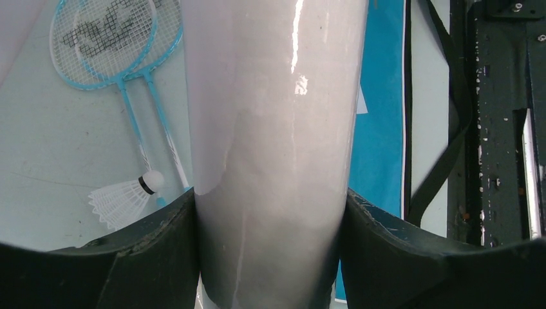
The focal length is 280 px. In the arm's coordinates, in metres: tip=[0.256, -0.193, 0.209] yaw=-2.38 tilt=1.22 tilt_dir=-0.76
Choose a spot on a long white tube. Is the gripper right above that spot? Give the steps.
Long white tube: at (273, 51)
Spot straight below the gripper: (271, 188)
Gap right in the image ~ 0.013 m
Gap up in the image ~ 0.021 m
Image right, in the arm's axes = (cos(yaw), sin(yaw)) = (cos(-2.38), sin(-2.38)) = (-0.724, -0.690)
Image up, in the arm's axes = (-sin(yaw), cos(yaw)) = (0.690, -0.724)
Move = gap right * image right + gap up * image up = 0.013 * (-0.724, -0.690) + 0.021 * (0.690, -0.724) = (0.005, -0.024) m
Target = tip + move = (0.256, -0.193) + (0.005, -0.024) = (0.261, -0.217) m
Distance to move = sqrt(0.005**2 + (-0.024)**2) = 0.025 m
Lined up (within 0.02 m)? 0.025 >= 0.02, so no
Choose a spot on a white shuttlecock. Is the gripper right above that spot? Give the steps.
White shuttlecock: at (118, 201)
Spot straight below the gripper: (271, 188)
Gap right in the image ~ -0.203 m
Gap up in the image ~ 0.023 m (measured in the arm's xy plane; from this camera angle, the point appears below the landing spot)
Image right, in the arm's axes = (cos(yaw), sin(yaw)) = (cos(-2.38), sin(-2.38)) = (-0.724, -0.690)
Image up, in the arm's axes = (-sin(yaw), cos(yaw)) = (0.690, -0.724)
Move = gap right * image right + gap up * image up = -0.203 * (-0.724, -0.690) + 0.023 * (0.690, -0.724) = (0.163, 0.123) m
Target = tip + move = (0.256, -0.193) + (0.163, 0.123) = (0.419, -0.070) m
Distance to move = sqrt(0.163**2 + 0.123**2) = 0.204 m
Lined up (within 0.02 m)? 0.204 >= 0.02, so no
